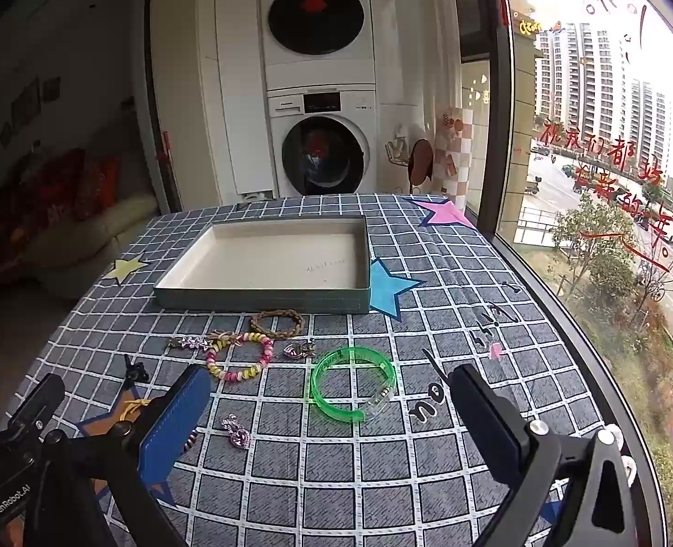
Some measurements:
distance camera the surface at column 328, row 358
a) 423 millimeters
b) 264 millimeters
b) 264 millimeters

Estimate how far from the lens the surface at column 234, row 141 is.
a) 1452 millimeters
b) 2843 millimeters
a) 1452 millimeters

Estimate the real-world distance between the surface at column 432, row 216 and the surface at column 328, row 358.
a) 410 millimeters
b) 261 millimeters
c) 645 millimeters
a) 410 millimeters

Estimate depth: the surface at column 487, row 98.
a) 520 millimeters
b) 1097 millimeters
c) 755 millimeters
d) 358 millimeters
b) 1097 millimeters

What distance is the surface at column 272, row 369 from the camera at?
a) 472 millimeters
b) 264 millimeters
b) 264 millimeters

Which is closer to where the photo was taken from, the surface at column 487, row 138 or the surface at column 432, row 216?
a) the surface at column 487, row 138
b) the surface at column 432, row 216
b) the surface at column 432, row 216

